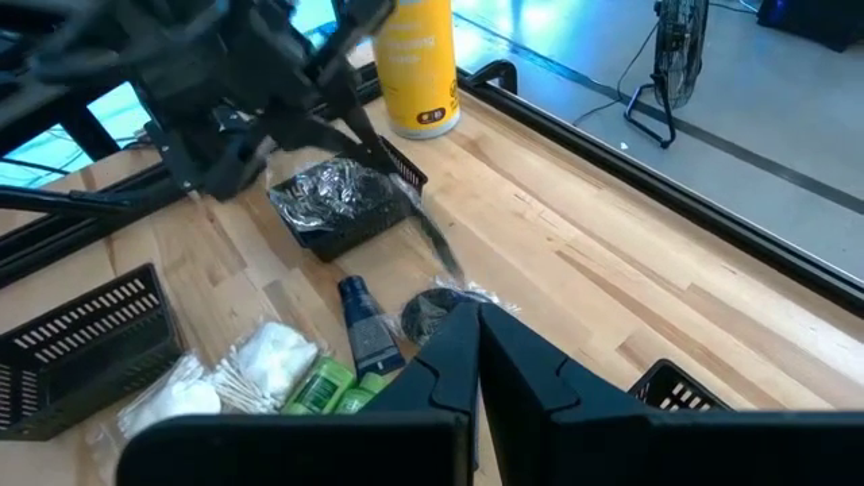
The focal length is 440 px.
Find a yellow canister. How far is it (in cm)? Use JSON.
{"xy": [415, 58], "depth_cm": 53.3}
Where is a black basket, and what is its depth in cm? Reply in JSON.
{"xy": [91, 351], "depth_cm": 44.6}
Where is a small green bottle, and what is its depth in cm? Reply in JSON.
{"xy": [328, 380], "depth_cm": 37.8}
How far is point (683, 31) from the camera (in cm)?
173.2
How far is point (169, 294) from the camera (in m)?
0.492
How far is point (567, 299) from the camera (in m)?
0.435
